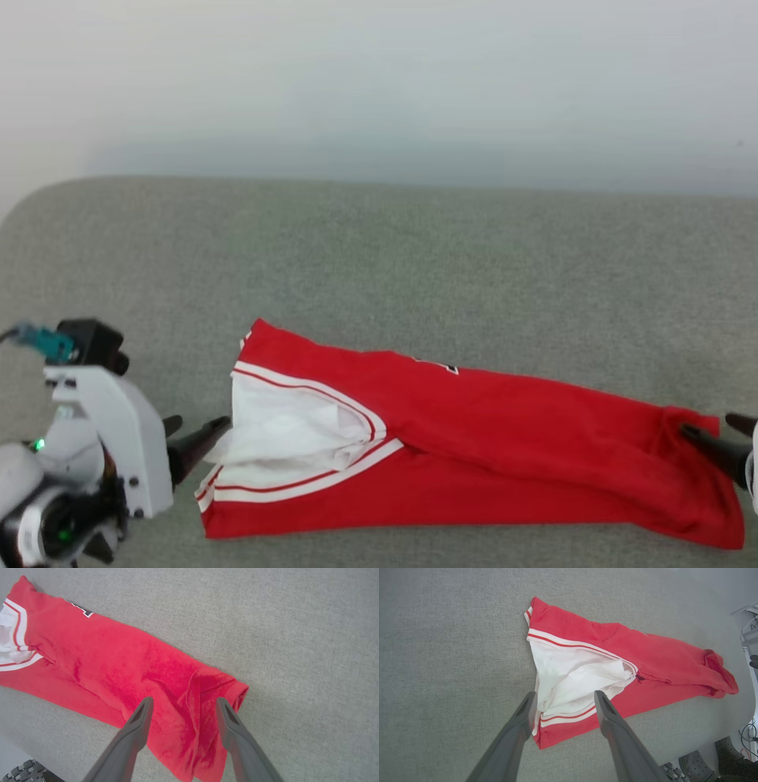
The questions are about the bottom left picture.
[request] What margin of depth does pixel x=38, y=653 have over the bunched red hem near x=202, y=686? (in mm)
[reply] 46 mm
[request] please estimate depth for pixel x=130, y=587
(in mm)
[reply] 248 mm
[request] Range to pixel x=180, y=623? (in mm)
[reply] 215 mm
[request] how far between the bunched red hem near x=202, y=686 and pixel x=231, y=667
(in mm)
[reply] 44 mm
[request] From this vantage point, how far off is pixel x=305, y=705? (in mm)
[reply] 168 mm
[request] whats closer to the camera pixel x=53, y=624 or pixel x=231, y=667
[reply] pixel x=231, y=667
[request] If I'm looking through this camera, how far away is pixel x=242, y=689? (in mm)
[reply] 164 mm
